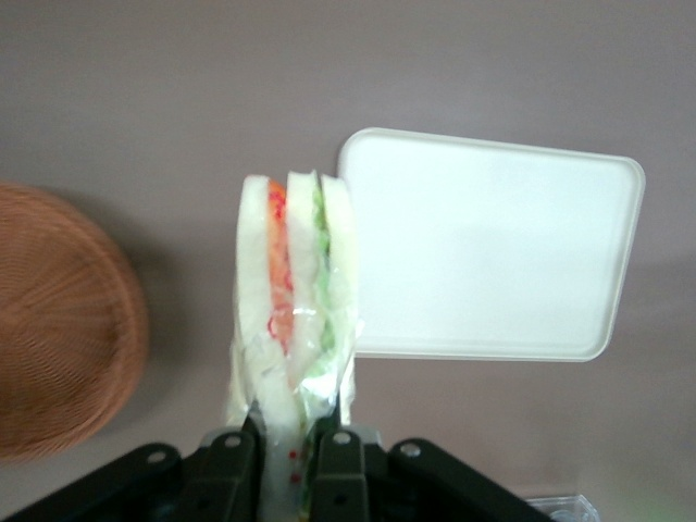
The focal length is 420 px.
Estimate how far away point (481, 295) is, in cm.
53.0
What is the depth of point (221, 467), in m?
0.10
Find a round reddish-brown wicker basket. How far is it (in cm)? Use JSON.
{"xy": [73, 318], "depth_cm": 45.6}
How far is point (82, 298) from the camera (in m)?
0.45
